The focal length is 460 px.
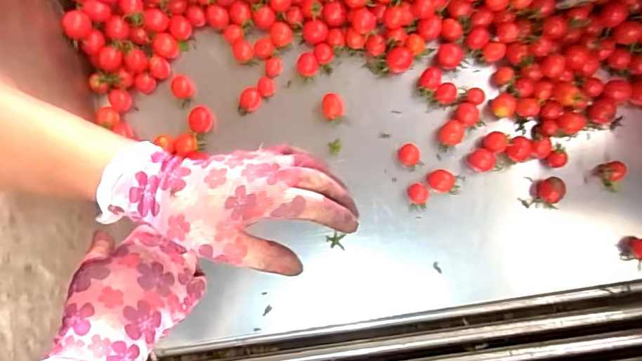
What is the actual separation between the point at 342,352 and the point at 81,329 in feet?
1.124

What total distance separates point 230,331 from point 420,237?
10.35 inches

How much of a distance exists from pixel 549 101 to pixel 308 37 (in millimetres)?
305

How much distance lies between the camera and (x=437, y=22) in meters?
0.562

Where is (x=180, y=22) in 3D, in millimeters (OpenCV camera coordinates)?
(-172, -194, 562)

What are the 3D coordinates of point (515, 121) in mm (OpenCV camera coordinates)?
(244, -74, 577)

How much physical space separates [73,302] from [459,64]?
1.614 feet

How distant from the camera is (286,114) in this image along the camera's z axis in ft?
1.925

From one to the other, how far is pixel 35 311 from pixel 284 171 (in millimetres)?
260

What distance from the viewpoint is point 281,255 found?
1.068 feet

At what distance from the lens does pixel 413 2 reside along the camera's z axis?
1.808 feet

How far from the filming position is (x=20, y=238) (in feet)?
1.289

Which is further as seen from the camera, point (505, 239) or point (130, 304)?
point (505, 239)

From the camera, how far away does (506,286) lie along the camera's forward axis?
22.25 inches

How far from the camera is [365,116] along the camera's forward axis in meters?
0.579

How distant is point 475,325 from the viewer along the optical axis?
585mm

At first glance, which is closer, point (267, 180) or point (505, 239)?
point (267, 180)

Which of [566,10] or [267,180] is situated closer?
[267,180]

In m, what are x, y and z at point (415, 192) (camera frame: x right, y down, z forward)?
(0.115, 0.014, 0.558)

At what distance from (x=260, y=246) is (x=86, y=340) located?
5.27 inches

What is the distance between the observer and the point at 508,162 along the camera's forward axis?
1.875 feet
